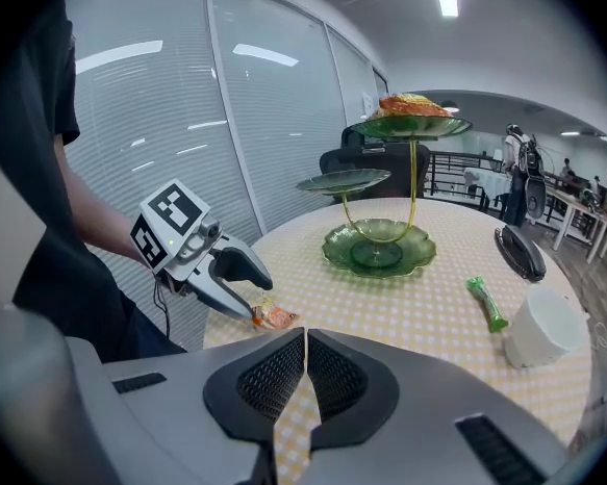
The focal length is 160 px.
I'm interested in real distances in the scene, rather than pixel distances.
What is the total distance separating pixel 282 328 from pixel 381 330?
0.493 feet

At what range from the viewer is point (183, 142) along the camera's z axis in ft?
1.607

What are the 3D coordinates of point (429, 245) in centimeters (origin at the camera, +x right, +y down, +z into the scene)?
(26.6, 0.3, 27.8)

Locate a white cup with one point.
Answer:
[539,326]

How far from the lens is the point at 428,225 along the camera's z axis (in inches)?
17.08

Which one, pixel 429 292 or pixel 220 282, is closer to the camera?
pixel 220 282

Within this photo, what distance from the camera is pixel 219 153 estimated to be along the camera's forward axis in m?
0.608

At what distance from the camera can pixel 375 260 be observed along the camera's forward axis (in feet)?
1.065

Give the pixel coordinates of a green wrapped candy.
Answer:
(487,302)

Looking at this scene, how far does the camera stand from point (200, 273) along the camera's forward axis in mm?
173

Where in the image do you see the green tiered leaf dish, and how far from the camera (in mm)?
(379, 248), 355 mm

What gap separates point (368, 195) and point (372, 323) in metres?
0.744

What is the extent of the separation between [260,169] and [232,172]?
0.512 ft

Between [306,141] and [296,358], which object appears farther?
[306,141]

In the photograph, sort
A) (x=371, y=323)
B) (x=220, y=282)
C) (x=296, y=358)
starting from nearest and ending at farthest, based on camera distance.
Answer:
1. (x=296, y=358)
2. (x=220, y=282)
3. (x=371, y=323)

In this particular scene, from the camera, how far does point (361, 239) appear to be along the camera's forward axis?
40.0cm

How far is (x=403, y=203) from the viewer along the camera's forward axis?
0.645 metres

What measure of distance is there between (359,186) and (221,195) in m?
0.627

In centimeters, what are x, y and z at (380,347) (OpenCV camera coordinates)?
(4.0, 5.5, 6.7)

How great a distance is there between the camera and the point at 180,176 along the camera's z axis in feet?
1.698
